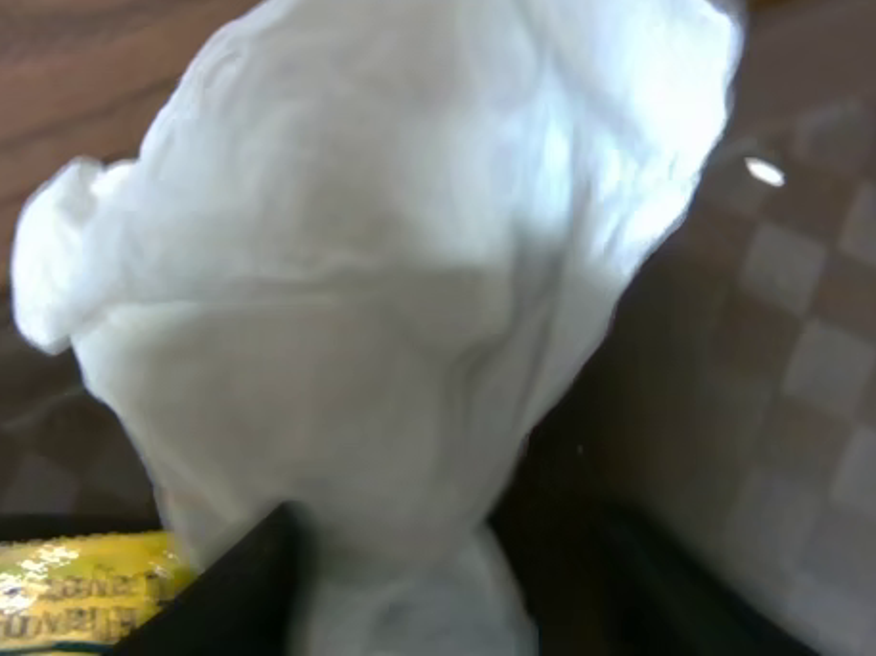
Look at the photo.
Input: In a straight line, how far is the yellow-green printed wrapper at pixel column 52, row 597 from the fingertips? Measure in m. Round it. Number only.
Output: 0.07
